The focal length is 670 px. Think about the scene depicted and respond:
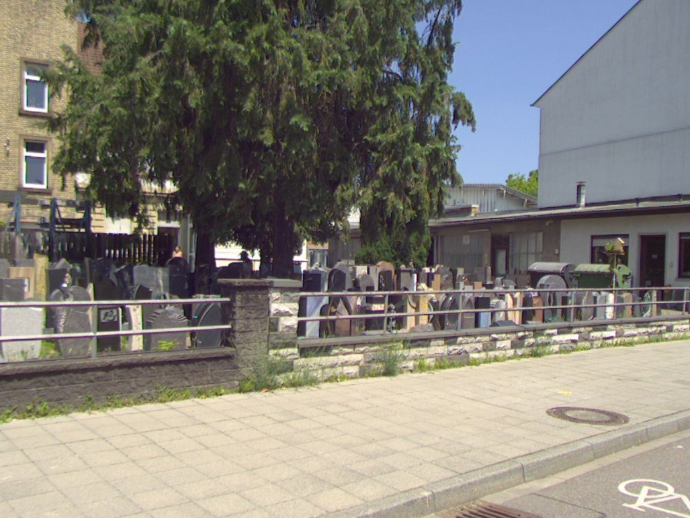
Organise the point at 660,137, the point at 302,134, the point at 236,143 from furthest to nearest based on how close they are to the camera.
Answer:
the point at 660,137 > the point at 236,143 > the point at 302,134

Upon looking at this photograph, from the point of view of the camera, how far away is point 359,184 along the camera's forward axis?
12.2m

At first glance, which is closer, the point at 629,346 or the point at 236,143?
the point at 629,346

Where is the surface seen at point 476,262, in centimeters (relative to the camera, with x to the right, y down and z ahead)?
(626, 19, 3223)

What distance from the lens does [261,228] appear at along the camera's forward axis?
1757 cm

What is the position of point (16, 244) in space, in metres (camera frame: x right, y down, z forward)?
(-8.86, -0.38, 17.74)

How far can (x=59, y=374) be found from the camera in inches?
226

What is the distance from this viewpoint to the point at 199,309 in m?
8.36

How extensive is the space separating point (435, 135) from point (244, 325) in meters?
7.36

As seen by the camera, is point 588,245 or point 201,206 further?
point 588,245

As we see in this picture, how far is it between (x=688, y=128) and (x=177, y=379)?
27951mm

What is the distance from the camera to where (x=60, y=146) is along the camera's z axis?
16.2m

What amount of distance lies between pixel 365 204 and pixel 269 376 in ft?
16.8

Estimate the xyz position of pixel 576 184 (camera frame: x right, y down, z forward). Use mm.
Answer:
(11906, -3677, 34903)

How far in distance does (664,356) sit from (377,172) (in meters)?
5.53

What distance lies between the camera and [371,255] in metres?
24.2

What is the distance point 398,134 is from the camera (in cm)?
1150

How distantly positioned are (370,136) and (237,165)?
3.75m

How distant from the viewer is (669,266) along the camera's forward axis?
76.2ft

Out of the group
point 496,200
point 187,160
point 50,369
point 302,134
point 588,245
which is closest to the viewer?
point 50,369

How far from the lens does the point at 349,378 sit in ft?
25.9

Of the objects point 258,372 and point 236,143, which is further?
point 236,143

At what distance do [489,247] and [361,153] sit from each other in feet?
63.7
